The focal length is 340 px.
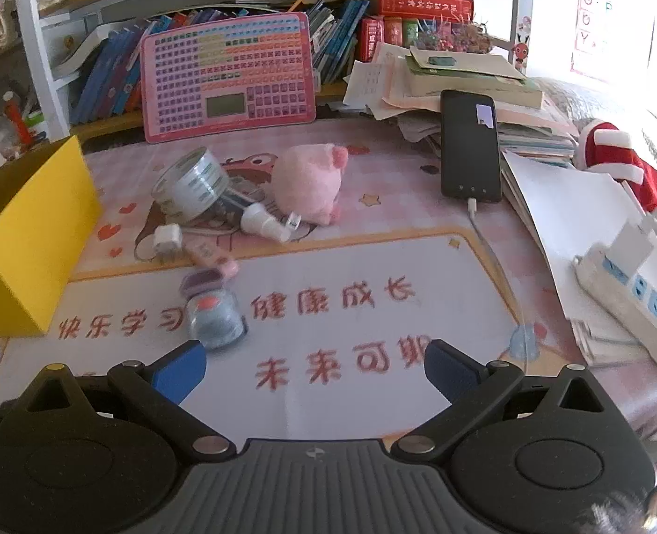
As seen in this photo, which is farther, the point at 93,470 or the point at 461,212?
the point at 461,212

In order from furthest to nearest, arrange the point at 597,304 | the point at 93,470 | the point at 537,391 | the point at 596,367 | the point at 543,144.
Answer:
1. the point at 543,144
2. the point at 597,304
3. the point at 596,367
4. the point at 537,391
5. the point at 93,470

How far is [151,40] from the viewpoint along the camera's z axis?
48.7cm

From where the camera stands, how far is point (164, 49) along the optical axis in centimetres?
49.8

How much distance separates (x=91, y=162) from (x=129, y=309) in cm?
43.2

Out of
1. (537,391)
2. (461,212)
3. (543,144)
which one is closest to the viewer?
(537,391)

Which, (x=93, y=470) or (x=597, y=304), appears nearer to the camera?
(x=93, y=470)

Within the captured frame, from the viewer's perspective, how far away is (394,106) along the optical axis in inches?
17.14

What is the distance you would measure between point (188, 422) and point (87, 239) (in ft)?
1.327

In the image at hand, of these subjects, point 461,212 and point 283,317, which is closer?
point 283,317

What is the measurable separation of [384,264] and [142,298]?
23.0cm

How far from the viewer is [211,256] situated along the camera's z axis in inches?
12.00

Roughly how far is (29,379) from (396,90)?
578mm

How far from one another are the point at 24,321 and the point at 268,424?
255mm

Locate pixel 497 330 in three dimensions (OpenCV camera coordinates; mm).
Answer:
(141, 53, 265)

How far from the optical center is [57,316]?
27.3cm

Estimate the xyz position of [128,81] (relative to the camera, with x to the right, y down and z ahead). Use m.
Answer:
(-0.407, -0.383, 0.560)

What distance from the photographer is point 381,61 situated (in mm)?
590

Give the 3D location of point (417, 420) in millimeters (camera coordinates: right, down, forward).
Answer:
(61, 103, 215)

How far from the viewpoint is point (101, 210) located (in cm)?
39.5

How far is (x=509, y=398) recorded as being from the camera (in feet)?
0.243

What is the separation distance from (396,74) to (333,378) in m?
0.492

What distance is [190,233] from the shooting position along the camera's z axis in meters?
0.362
